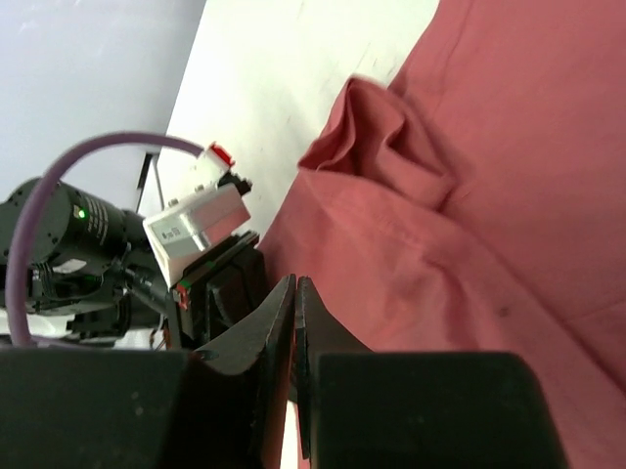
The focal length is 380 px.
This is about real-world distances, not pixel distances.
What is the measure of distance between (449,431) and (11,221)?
0.278 meters

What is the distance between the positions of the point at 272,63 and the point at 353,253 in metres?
0.228

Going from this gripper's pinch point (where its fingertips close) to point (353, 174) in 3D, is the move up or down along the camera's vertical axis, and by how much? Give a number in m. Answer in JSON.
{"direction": "up", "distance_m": 0.055}

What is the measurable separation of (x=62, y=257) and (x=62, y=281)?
0.052 m

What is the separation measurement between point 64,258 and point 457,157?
237 mm

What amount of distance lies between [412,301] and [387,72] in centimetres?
14.3

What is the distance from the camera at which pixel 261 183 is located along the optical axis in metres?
0.373

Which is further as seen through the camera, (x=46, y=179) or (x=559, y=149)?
(x=46, y=179)

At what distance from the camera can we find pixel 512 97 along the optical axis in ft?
0.565

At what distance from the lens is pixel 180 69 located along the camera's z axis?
25.18 inches

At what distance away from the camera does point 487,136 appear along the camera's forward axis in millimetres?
181

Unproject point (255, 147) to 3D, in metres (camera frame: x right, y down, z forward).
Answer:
(-0.058, -0.094, 0.385)

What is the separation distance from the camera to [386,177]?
0.205 m

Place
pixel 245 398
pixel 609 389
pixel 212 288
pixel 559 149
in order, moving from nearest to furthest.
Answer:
pixel 245 398 → pixel 609 389 → pixel 559 149 → pixel 212 288

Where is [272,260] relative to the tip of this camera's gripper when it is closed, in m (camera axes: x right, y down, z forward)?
(-0.025, -0.001, 0.143)

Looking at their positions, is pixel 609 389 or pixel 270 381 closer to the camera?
pixel 270 381

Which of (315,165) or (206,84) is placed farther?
(206,84)

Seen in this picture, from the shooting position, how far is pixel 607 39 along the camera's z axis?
143 mm

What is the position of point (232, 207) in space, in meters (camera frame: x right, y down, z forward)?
(-0.046, -0.019, 0.216)

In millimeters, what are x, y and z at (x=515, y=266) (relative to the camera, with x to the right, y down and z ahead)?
(85, 11, 161)

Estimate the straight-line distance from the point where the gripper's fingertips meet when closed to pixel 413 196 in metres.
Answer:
0.081

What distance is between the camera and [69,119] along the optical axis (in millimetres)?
641

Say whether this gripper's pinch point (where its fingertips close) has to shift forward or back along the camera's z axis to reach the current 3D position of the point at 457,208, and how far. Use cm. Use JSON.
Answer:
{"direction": "forward", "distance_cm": 3.7}

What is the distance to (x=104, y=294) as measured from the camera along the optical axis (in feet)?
1.019

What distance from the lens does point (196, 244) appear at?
0.673 feet

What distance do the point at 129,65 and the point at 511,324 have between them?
26.25 inches

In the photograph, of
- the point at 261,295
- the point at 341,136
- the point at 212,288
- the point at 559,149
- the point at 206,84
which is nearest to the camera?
the point at 559,149
